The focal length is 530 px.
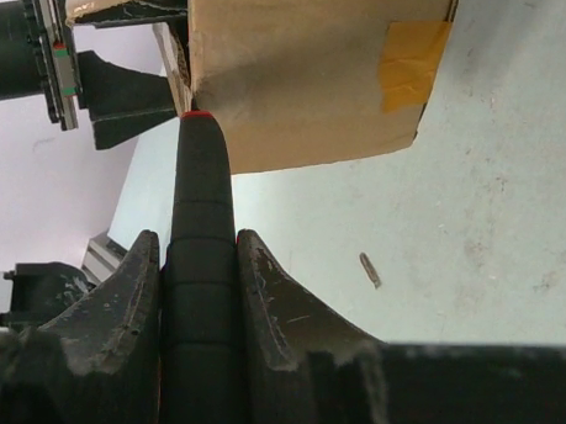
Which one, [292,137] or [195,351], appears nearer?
[195,351]

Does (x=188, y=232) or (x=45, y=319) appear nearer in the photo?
(x=188, y=232)

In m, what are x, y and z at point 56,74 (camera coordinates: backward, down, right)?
(-0.271, -0.075, -0.123)

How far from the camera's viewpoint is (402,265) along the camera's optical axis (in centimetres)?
32.5

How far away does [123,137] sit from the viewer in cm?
30.6

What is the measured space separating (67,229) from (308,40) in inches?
25.87

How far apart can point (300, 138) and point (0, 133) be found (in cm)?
60.3

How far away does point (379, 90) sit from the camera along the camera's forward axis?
0.246 m

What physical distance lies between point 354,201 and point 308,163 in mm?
114

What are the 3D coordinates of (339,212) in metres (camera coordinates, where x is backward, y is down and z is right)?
(-0.377, 0.000, 0.038)

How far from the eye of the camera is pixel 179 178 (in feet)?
0.497

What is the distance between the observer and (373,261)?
34.4 cm

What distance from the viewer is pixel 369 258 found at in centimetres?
34.7

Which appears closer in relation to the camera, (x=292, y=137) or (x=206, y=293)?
(x=206, y=293)

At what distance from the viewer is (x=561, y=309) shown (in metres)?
0.253

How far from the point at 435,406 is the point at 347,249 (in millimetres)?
330

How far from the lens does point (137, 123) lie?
0.303 metres

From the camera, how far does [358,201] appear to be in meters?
0.367

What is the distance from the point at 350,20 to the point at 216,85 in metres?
0.060

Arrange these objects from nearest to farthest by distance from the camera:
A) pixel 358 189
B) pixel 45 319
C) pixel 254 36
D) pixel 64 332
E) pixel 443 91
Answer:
pixel 64 332
pixel 254 36
pixel 443 91
pixel 358 189
pixel 45 319

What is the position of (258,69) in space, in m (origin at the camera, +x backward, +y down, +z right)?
(-0.218, -0.059, -0.011)

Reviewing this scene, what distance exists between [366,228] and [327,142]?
112mm

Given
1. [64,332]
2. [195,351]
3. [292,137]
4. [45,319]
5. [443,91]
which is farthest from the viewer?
[45,319]
